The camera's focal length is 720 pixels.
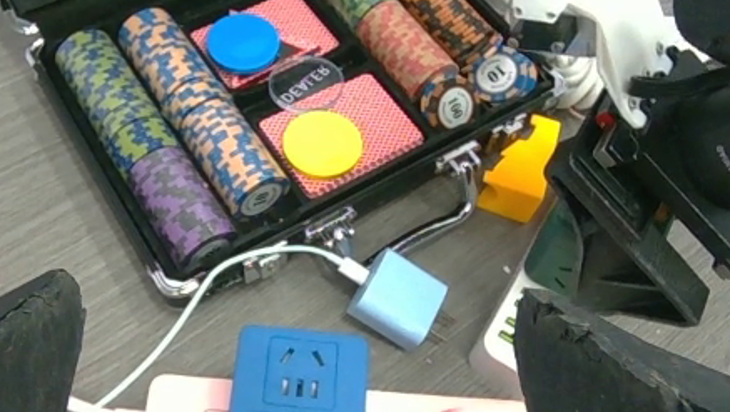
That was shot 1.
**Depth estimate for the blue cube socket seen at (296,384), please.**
31.5 centimetres

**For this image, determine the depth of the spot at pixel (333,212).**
42.2 centimetres

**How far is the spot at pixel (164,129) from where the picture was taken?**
42.4 centimetres

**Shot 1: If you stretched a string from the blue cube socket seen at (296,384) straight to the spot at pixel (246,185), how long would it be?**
13.6 centimetres

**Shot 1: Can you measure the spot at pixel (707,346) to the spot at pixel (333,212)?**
24.2 centimetres

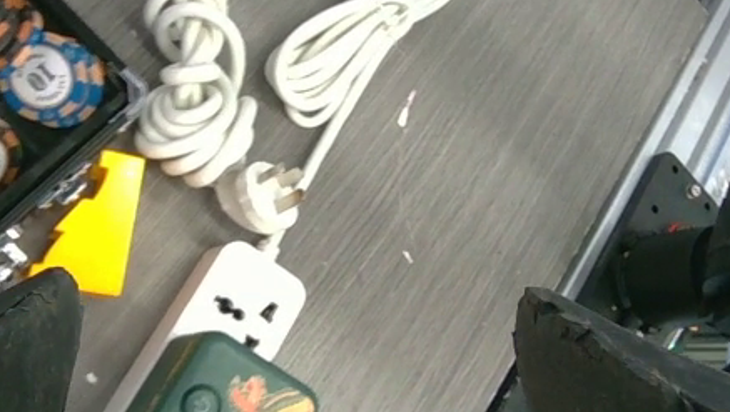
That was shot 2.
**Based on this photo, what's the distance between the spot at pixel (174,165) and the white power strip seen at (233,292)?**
6.5 centimetres

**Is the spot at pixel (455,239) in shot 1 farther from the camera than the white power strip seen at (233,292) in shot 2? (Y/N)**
Y

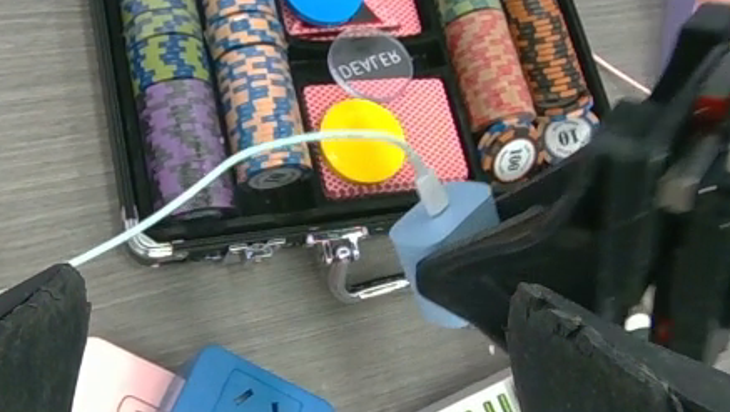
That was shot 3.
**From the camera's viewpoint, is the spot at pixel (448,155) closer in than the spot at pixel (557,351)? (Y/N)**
N

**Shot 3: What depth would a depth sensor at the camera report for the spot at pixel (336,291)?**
38.0 centimetres

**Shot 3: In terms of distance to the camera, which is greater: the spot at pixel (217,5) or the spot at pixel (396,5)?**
the spot at pixel (396,5)

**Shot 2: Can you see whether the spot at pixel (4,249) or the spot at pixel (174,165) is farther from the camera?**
the spot at pixel (174,165)

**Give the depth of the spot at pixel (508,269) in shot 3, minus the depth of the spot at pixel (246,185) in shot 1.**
-17.3 centimetres

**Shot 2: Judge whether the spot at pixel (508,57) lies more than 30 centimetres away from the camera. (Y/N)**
Y

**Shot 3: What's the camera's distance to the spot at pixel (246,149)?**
33.1 centimetres

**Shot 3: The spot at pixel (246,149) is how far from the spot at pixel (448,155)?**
13.5 centimetres

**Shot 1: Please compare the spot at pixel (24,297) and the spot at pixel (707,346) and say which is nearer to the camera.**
the spot at pixel (24,297)

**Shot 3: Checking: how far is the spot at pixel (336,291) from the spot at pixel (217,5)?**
16.2 centimetres

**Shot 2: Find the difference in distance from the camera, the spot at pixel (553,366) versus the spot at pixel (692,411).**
4.3 centimetres

